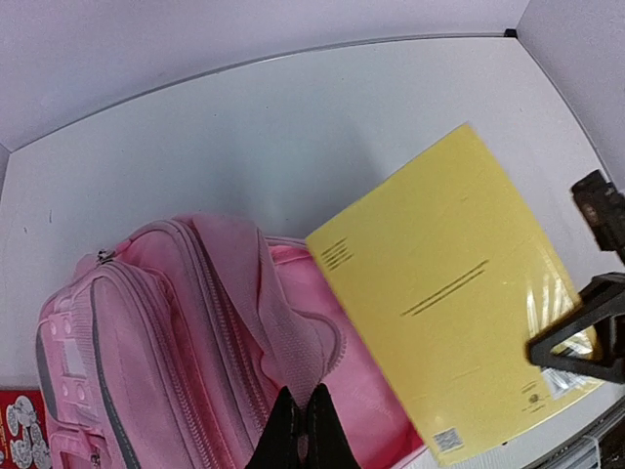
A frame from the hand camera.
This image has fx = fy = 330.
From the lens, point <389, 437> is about 11.4 in away.
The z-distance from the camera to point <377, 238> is 9.1 in.
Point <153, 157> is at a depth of 18.1 in.
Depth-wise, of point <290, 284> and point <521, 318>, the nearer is point <521, 318>.
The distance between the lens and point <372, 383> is 12.2 in.
